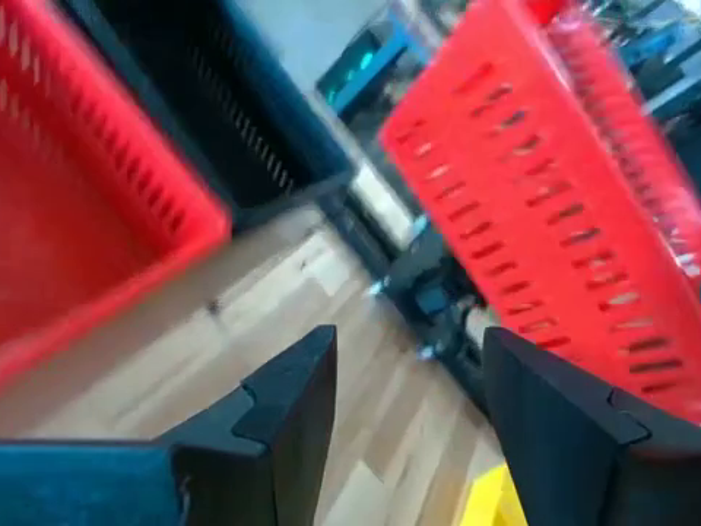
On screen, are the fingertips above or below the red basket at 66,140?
Below
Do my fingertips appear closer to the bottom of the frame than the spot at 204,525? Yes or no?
No
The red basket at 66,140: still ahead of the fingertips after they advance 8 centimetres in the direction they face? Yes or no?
Yes
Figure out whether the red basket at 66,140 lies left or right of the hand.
left
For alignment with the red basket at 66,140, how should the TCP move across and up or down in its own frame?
Left: 14.9 centimetres, up: 3.7 centimetres
